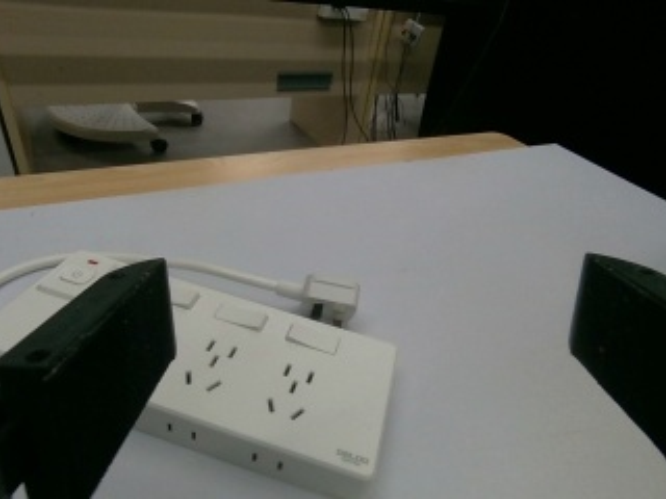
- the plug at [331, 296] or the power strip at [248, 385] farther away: the plug
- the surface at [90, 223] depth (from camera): 0.35 meters
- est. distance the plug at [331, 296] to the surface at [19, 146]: 1.41 meters
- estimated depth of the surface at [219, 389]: 0.22 meters
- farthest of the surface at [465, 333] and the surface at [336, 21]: the surface at [336, 21]
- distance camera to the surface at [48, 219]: 0.35 meters
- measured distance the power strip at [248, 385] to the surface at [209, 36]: 1.40 meters
